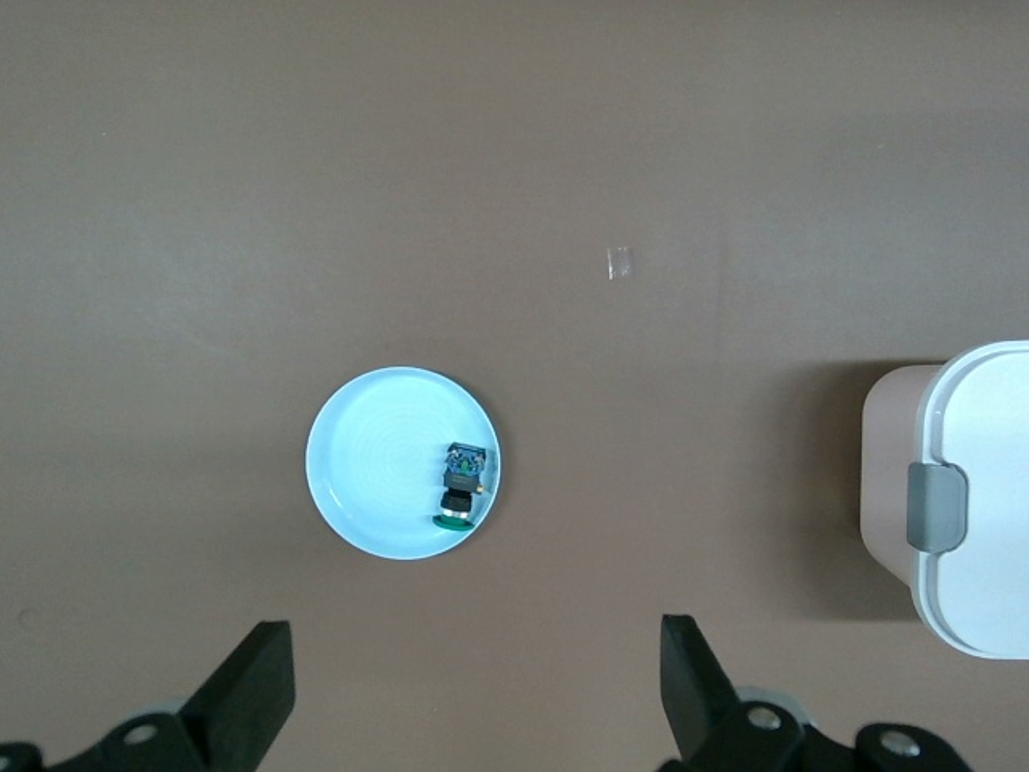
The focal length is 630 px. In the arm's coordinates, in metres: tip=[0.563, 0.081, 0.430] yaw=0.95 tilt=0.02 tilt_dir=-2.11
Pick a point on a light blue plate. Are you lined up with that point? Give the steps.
Light blue plate: at (383, 433)
Spot straight below the gripper: (520, 417)
Offset right in the image ≈ -0.131 m
Offset up in the image ≈ -0.013 m
Image right, in the arm's axes = (cos(yaw), sin(yaw)) = (cos(0.95), sin(0.95)) = (0.582, 0.813)
Image up, in the arm's axes = (-sin(yaw), cos(yaw)) = (-0.813, 0.582)
Move = offset right × image right + offset up × image up = -0.131 × (0.582, 0.813) + (-0.013) × (-0.813, 0.582) = (-0.066, -0.114) m
New position = tip + move = (0.563, 0.081) + (-0.066, -0.114) = (0.497, -0.033) m
Distance to move = √((-0.066)² + (-0.114)²) = 0.132 m
Lined up (within 0.02 m)? 0.132 ≥ 0.02, so no
